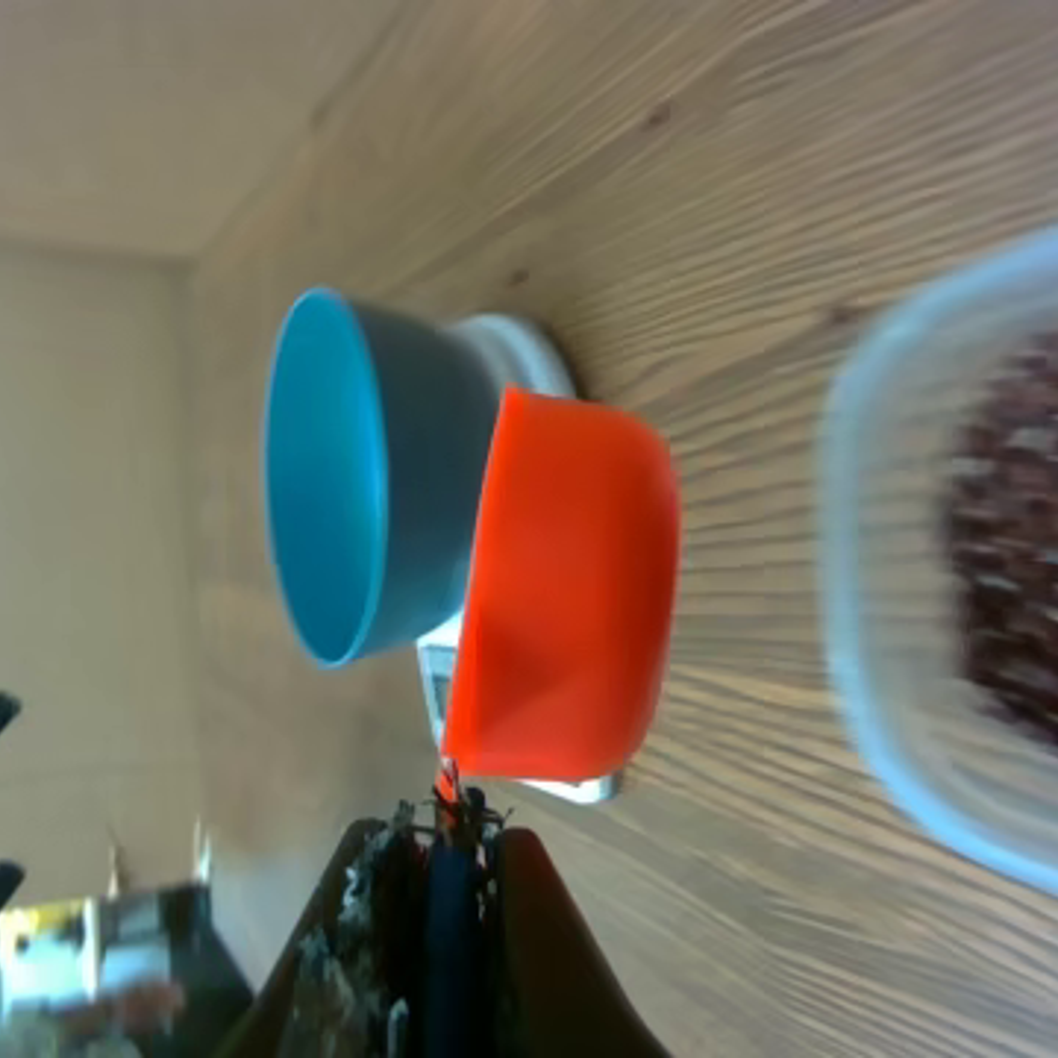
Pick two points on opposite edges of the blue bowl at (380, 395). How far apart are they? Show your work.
Real span ≈ 15.9 cm
Opposite edges: (334, 664), (398, 314)
Apparent span = √((398 - 334)² + (664 - 314)²) = 356 px
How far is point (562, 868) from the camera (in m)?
0.448
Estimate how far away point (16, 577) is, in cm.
106.1
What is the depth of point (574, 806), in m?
0.435
